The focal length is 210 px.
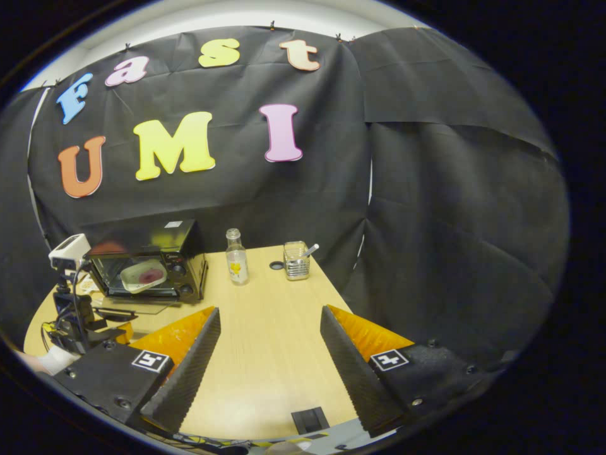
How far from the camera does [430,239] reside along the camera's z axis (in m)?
0.688

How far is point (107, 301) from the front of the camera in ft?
1.207

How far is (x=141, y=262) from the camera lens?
1.432ft

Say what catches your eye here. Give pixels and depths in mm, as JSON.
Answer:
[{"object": "oven", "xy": [148, 265], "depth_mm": 445}]

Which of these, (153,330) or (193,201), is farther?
(193,201)

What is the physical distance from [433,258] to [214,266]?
0.847 metres

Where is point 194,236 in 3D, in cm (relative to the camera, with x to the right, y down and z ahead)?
(-32.1, 3.0, 53.7)

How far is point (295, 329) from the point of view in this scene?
42.2 cm

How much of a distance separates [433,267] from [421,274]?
0.075m

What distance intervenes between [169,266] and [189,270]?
0.175ft

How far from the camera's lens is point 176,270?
40.0 centimetres

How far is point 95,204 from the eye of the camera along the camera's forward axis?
0.504m

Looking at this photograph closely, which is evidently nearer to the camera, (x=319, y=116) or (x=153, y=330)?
(x=153, y=330)

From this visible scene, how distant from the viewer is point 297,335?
40.5cm

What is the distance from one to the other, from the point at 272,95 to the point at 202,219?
68.6cm

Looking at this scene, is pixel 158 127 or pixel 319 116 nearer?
pixel 158 127

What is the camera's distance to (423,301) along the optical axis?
71.5 centimetres

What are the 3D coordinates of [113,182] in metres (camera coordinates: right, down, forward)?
(-0.758, -0.223, 0.530)
